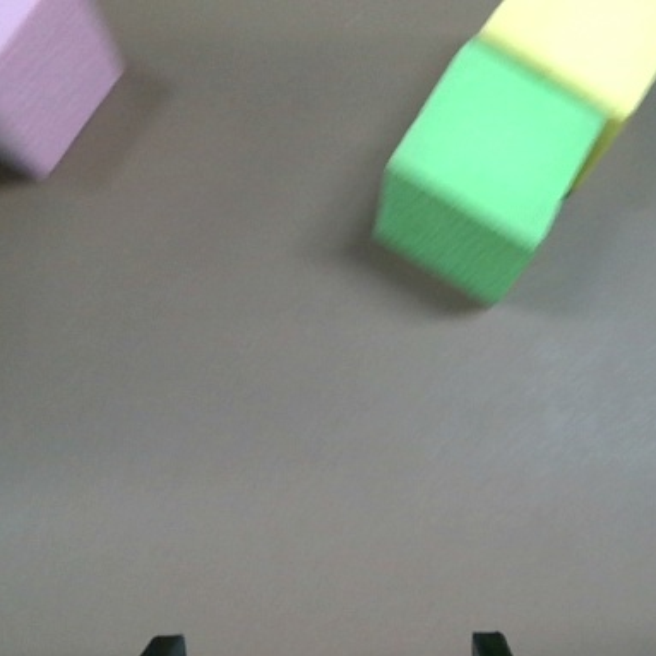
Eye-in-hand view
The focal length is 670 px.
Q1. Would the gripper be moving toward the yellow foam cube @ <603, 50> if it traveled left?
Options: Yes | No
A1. No

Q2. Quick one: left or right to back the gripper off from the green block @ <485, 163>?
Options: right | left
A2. left

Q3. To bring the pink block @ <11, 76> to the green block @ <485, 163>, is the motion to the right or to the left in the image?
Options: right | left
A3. right

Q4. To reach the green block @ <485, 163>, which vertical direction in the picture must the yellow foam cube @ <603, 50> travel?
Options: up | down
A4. down

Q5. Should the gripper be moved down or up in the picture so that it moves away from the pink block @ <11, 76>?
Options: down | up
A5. down

